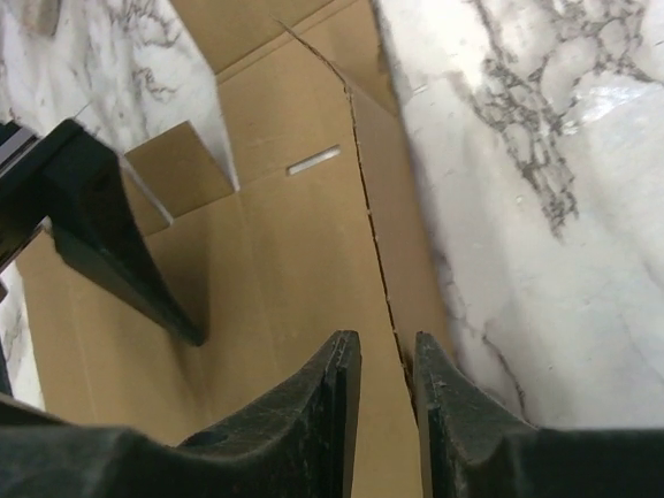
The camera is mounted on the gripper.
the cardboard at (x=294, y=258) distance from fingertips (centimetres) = 9
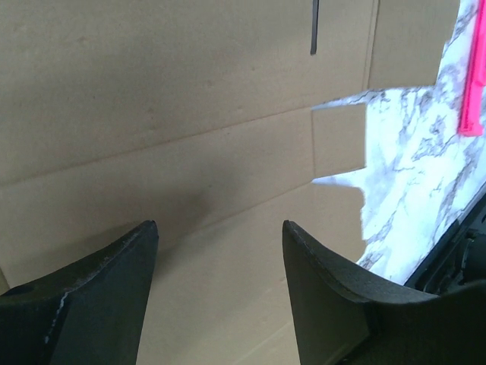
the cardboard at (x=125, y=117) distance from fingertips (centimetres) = 6
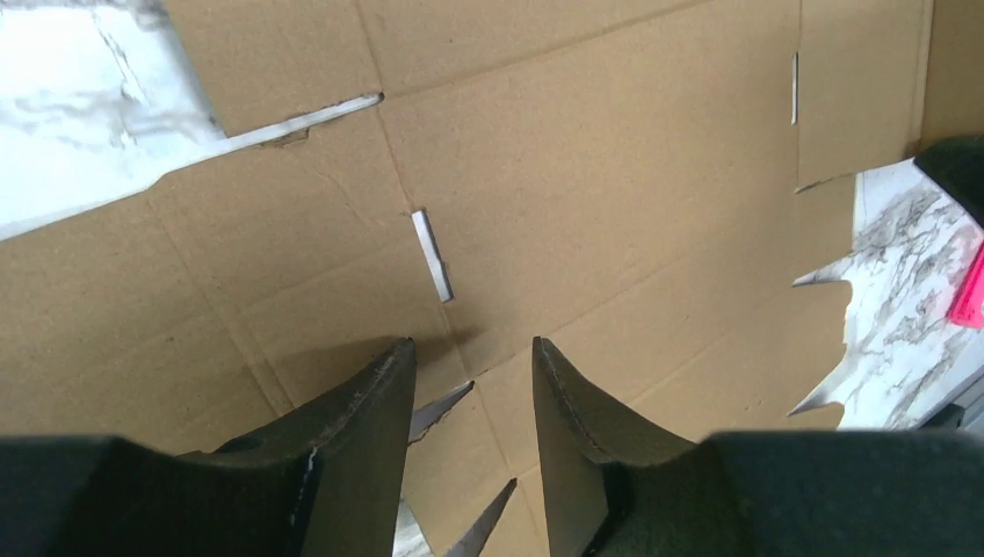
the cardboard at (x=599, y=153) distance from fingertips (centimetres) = 8
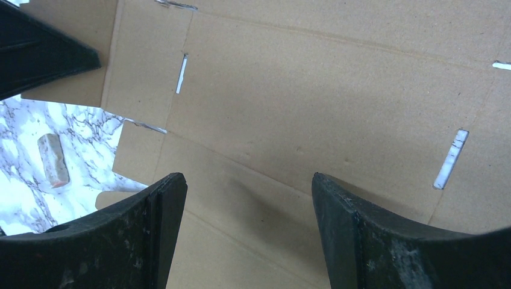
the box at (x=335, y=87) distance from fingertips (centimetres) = 7
